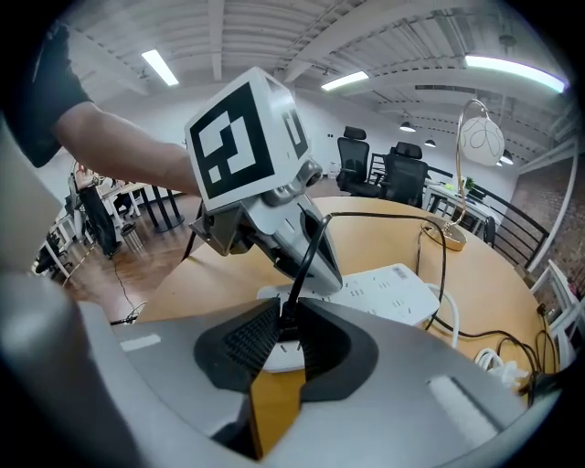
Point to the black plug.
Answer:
[288, 319]

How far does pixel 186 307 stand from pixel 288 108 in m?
0.26

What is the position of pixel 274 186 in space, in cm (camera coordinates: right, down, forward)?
(-1.0, -2.7, 8.0)

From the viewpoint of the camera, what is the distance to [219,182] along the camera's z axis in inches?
3.57

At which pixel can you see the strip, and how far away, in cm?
(388, 291), 14.2 cm

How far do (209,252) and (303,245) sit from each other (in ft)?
0.72

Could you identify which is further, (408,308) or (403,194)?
(403,194)

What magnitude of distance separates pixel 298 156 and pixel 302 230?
0.06m

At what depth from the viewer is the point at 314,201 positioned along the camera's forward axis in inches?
18.40

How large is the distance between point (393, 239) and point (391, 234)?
0.068 feet

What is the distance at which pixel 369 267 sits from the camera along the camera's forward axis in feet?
0.70

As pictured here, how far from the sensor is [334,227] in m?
0.33

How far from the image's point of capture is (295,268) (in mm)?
129

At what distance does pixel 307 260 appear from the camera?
11.9cm

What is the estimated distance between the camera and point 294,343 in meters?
0.10

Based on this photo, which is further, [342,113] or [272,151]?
[342,113]

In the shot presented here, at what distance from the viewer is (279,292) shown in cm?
15.1

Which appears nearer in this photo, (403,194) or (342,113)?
(403,194)

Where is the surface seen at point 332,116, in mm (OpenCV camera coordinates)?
(1153, -3299, 3187)
